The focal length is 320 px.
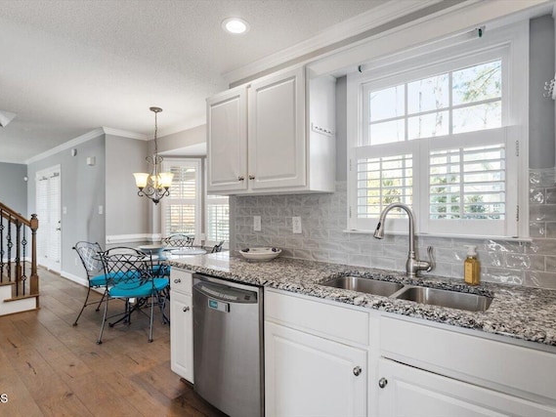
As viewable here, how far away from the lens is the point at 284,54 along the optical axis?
239 centimetres

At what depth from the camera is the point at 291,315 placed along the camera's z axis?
5.26 feet

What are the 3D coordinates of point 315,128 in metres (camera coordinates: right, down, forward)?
(0.24, -0.51, 2.04)

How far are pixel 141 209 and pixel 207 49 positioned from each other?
3473mm

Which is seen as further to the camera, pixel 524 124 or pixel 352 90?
pixel 352 90

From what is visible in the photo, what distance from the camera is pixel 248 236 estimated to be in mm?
2749

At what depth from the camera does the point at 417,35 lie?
5.55ft

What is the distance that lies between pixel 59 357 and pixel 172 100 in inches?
105

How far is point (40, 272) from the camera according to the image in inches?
257

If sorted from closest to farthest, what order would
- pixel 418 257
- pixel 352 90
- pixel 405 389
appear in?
pixel 405 389 < pixel 418 257 < pixel 352 90

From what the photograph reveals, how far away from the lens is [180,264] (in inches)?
86.0

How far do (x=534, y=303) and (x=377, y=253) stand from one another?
0.85 m

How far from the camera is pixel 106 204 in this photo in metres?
4.80

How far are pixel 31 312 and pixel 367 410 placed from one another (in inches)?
172

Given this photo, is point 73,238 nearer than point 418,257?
No

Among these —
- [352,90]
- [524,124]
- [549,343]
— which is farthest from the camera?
[352,90]

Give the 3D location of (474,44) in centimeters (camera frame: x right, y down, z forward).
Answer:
(105, -87, 168)

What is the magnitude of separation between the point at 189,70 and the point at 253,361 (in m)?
2.35

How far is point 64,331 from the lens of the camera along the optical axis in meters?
3.36

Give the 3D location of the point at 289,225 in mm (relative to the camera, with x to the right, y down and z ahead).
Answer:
(92, 127, 2459)

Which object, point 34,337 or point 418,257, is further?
point 34,337

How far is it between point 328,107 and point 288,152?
1.41ft

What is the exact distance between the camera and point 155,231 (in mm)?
5169
